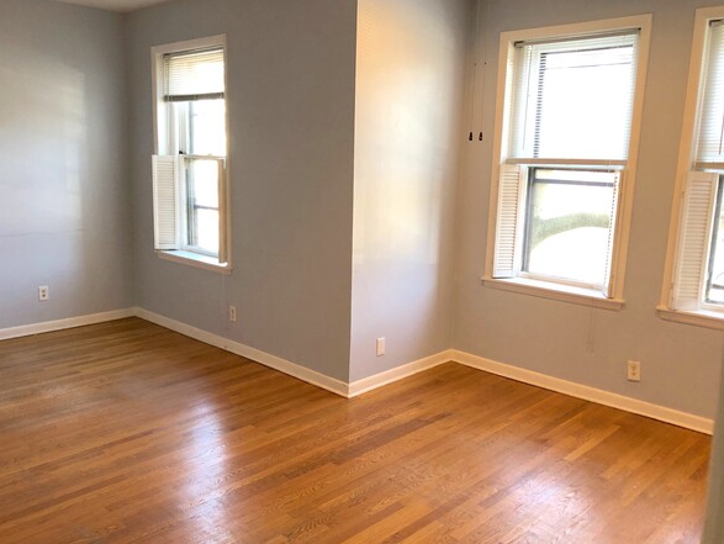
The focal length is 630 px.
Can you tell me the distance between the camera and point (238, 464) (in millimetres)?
3055

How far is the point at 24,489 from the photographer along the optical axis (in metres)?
2.77

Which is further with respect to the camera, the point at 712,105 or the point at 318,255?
the point at 318,255

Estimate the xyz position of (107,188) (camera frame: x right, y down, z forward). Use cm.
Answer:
(-215, -71, 533)

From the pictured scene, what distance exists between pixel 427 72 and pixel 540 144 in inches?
34.0

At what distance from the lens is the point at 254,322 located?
4496 millimetres

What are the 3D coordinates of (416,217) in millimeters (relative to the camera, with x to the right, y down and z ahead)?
(356, -356, 4171)

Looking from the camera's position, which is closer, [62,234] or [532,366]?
[532,366]

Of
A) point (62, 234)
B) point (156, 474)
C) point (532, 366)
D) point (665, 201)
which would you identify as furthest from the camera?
point (62, 234)

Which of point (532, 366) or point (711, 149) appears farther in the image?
point (532, 366)

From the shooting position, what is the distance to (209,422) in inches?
139

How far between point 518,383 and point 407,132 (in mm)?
1803

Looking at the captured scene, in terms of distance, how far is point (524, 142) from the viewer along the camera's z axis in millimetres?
4167

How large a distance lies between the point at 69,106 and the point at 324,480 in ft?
12.3

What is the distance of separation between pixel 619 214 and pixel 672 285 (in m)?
0.50

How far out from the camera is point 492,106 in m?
4.22

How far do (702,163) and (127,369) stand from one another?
3748mm

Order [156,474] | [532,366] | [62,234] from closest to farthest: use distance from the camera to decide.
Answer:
[156,474] < [532,366] < [62,234]

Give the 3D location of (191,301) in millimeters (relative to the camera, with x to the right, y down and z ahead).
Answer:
(-1359, 236, 5042)

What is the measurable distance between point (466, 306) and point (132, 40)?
3.45m

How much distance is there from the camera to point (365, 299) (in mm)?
3930

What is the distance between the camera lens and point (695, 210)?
11.3 ft

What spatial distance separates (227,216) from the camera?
15.0ft
